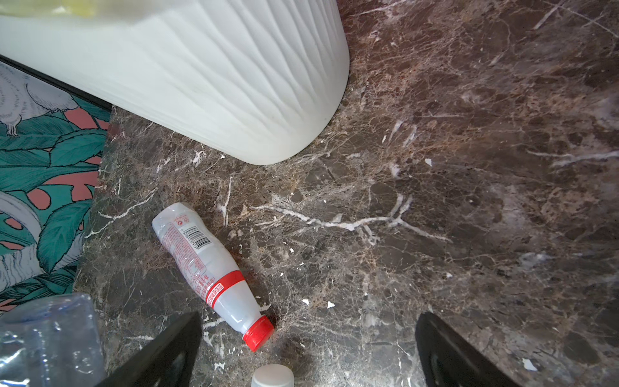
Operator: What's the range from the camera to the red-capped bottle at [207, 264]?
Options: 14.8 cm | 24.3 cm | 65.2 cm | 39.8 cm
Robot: 24.3 cm
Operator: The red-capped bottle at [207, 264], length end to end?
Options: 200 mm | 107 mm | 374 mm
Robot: 200 mm
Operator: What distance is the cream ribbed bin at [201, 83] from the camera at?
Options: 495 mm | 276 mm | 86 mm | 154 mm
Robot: 154 mm
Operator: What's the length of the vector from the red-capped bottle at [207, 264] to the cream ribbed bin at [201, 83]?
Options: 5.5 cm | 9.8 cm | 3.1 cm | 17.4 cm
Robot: 17.4 cm
